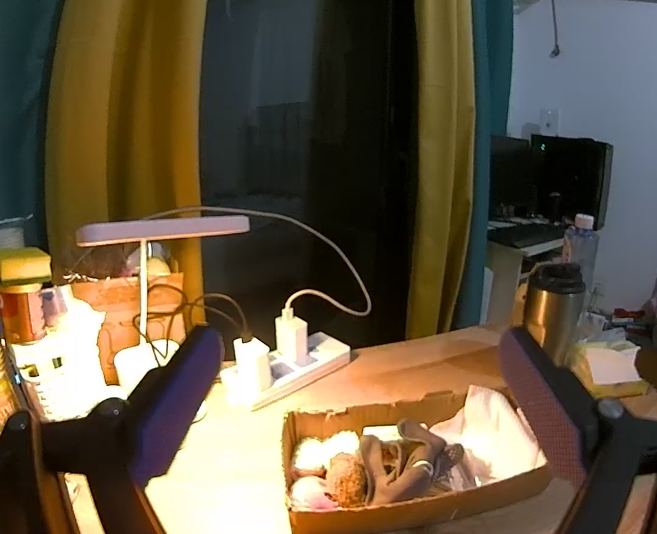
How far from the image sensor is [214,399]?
0.466m

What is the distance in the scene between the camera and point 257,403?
450mm

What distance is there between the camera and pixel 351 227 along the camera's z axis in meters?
1.085

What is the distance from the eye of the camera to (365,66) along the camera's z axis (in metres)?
1.012

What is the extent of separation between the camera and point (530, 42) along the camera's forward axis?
1.681m

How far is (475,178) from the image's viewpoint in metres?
1.065

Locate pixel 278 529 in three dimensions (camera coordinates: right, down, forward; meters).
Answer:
(-0.051, 0.248, 0.283)

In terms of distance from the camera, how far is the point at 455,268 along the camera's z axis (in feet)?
3.625

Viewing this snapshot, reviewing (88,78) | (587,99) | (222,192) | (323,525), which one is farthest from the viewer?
(587,99)

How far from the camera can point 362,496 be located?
26.9 centimetres

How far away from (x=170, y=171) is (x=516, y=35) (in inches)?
88.15

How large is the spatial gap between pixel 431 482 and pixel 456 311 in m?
0.954

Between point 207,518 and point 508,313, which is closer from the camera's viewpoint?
point 207,518

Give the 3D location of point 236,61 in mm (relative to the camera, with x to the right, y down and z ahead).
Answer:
(-234, -488, 779)

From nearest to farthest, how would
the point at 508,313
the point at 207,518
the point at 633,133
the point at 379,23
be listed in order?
the point at 207,518 → the point at 379,23 → the point at 508,313 → the point at 633,133

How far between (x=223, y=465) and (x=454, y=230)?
0.937 m

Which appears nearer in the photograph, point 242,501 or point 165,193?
point 242,501

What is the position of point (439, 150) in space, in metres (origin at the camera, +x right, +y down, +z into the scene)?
(0.304, -0.316, 0.948)

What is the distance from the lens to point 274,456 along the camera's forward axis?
1.239ft

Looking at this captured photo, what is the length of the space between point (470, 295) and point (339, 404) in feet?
2.762

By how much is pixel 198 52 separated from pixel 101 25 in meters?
0.163

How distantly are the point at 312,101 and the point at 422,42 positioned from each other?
35.5 cm

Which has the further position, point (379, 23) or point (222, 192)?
point (379, 23)
